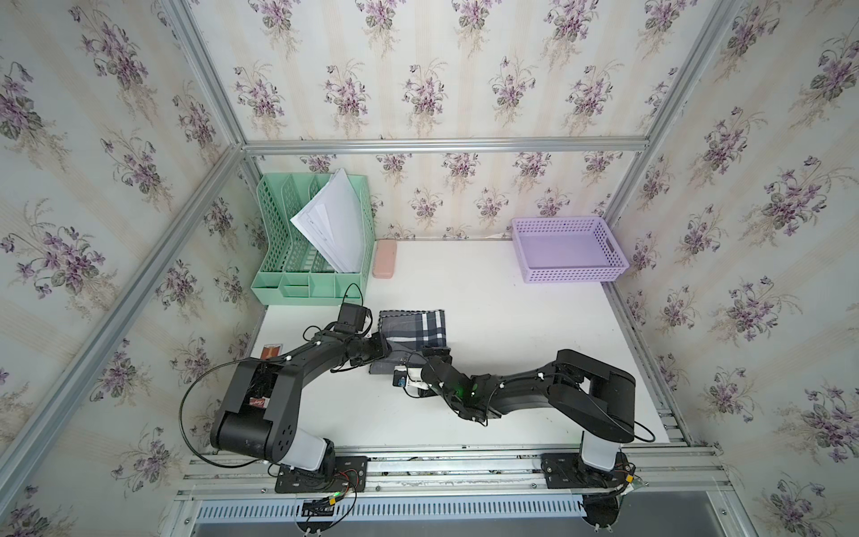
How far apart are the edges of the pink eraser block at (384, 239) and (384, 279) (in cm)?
17.9
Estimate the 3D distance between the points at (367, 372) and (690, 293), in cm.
88.1
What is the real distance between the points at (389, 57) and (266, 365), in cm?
76.8
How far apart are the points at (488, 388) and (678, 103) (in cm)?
89.6
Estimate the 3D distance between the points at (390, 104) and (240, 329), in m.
0.787
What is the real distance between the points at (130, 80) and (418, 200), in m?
0.757
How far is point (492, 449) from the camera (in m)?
0.804
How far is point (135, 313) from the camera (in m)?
0.591
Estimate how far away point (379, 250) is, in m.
1.178
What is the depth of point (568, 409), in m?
0.463
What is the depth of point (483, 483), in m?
0.736
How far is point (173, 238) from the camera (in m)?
0.693
